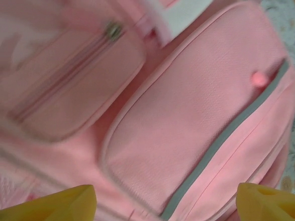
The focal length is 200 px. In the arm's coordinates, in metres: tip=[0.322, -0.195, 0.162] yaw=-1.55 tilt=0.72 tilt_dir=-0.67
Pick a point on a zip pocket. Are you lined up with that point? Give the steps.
Zip pocket: pixel (66, 85)
Spot straight below the gripper: (121, 171)
Offset right in the picture ≈ -0.042 m
Offset up in the picture ≈ 0.066 m
Picture right, in the arm's axes = (cos(yaw), sin(yaw)) = (cos(-1.55), sin(-1.55)) = (0.021, -1.000)
Picture up, in the arm's axes = (-sin(yaw), cos(yaw)) = (1.000, 0.021)
Move = offset right × picture right + offset up × picture up = -0.042 × (0.021, -1.000) + 0.066 × (1.000, 0.021) = (0.065, 0.043) m
Goal = tip + move = (0.322, -0.195) + (0.065, 0.043) = (0.387, -0.152) m
Distance to move = √(0.065² + 0.043²) = 0.078 m
Lined up (within 0.02 m)? 0.078 ≥ 0.02, so no
